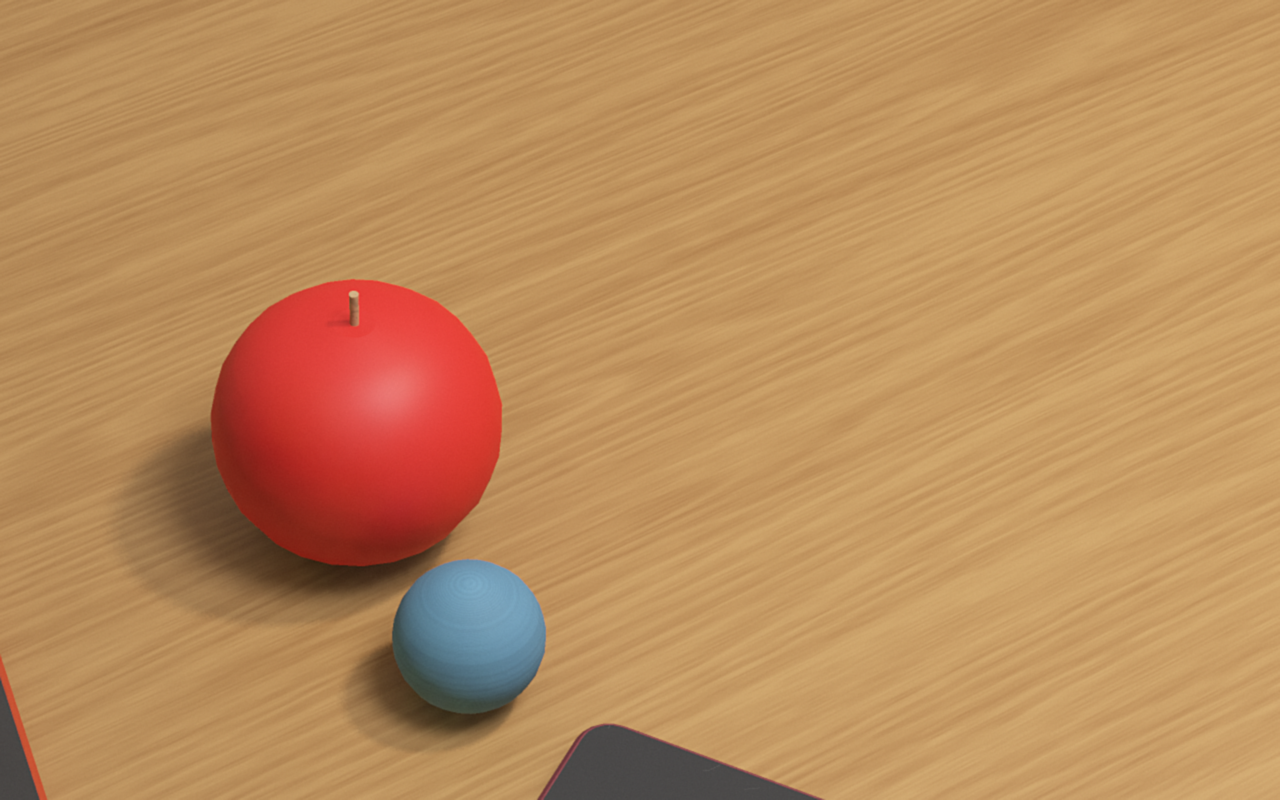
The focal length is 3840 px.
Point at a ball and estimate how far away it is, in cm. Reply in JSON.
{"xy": [469, 636], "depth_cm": 97.3}
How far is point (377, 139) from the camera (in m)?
1.169
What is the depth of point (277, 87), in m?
1.186
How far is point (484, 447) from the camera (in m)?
1.010
